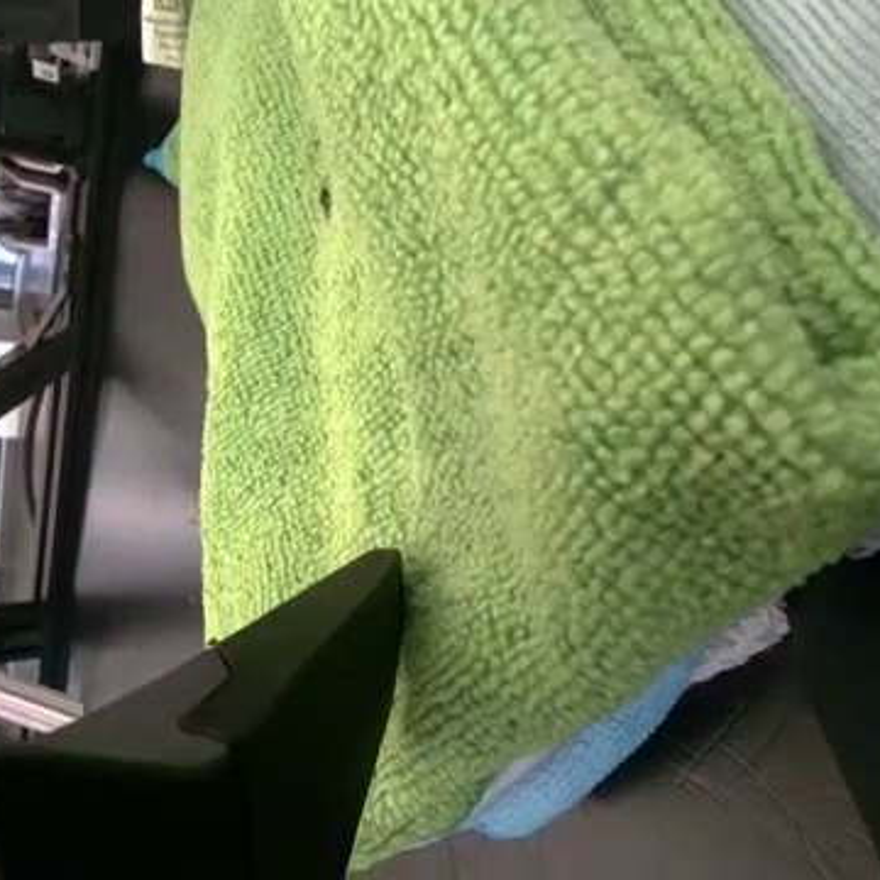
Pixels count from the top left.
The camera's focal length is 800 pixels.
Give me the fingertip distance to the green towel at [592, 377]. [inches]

1.6 inches

